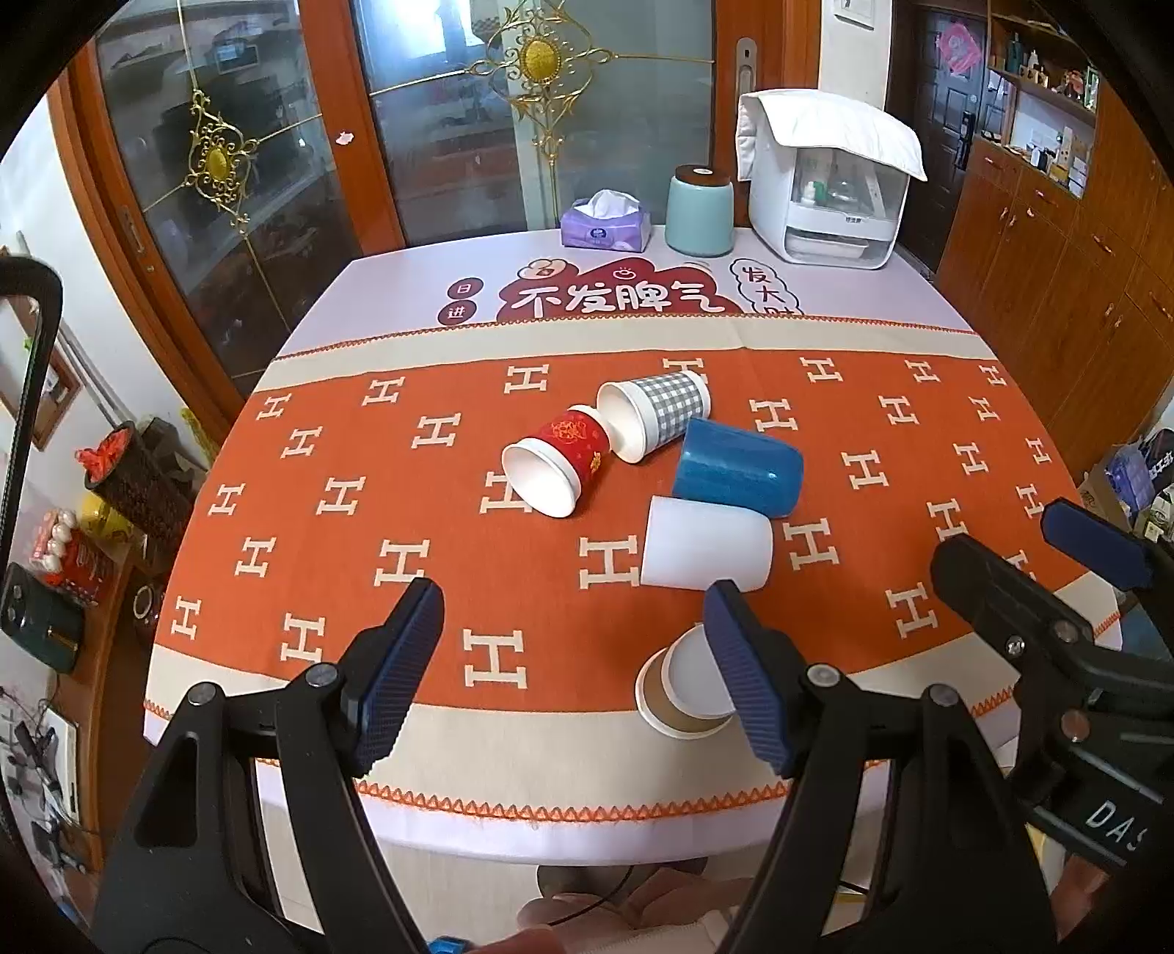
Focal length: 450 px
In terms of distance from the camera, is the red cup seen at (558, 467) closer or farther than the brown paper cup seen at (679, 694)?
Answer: farther
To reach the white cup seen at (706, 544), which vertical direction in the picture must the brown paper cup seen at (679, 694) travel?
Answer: up
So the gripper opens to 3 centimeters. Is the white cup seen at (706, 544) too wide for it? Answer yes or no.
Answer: Yes
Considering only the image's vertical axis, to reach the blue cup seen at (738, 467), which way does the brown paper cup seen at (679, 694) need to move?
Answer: up
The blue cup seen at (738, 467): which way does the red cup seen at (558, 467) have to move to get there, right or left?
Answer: right
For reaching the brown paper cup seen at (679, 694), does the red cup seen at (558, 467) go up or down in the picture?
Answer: down
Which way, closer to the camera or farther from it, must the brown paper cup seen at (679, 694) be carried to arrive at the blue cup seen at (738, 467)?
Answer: farther
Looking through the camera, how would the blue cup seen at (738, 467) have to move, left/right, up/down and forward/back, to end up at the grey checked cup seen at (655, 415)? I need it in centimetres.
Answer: left: 6; up: 4; forward: 3
